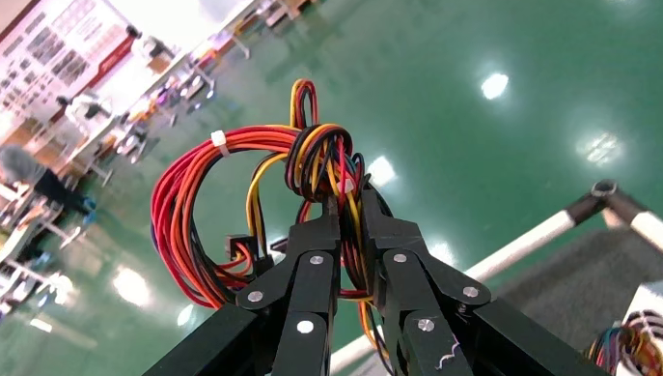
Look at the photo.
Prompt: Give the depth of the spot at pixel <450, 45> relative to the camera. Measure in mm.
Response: 3200

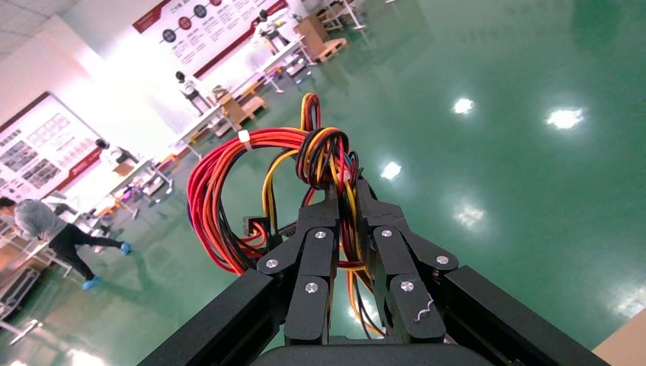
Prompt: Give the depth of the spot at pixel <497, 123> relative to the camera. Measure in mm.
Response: 2391

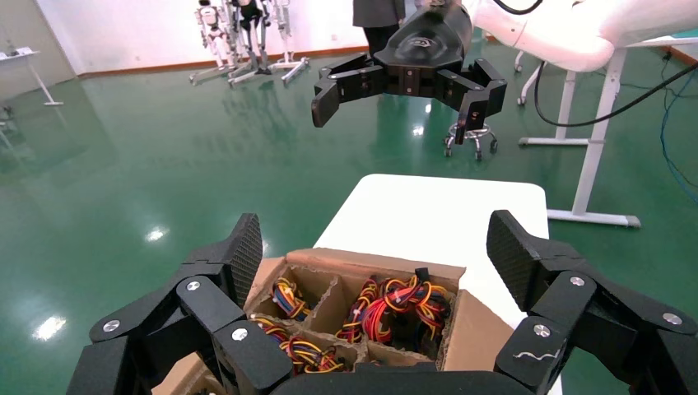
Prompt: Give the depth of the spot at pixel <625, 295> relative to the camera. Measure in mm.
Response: 99

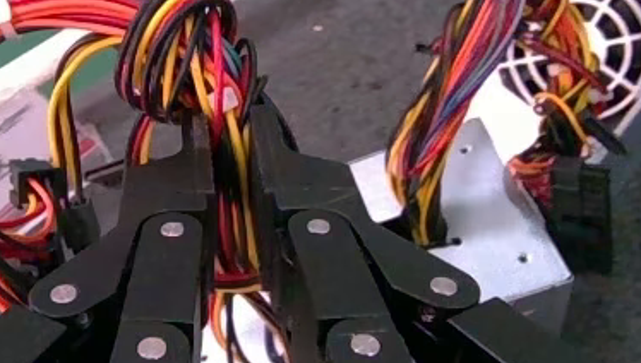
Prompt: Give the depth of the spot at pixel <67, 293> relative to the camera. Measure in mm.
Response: 105

